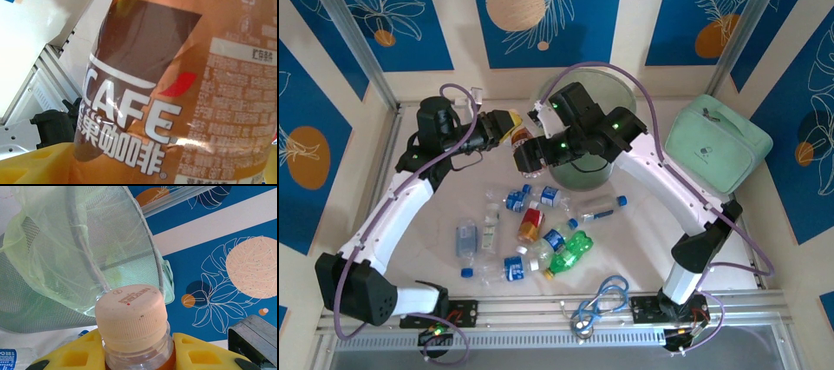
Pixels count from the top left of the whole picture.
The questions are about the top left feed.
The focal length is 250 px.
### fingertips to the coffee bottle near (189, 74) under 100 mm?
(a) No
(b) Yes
b

